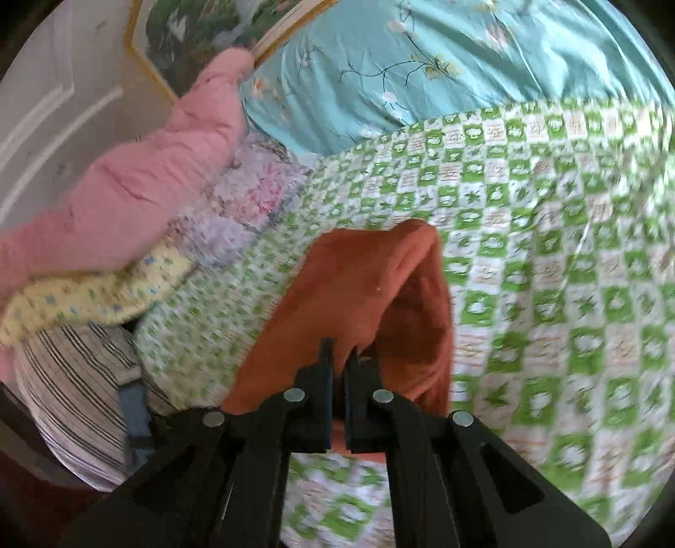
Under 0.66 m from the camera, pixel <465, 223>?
yes

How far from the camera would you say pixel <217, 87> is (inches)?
22.4 in

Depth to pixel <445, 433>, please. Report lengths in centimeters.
6.7 cm

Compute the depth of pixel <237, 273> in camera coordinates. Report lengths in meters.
0.573 m

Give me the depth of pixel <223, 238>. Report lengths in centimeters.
61.4 cm

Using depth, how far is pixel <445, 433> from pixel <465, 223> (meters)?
0.309 m

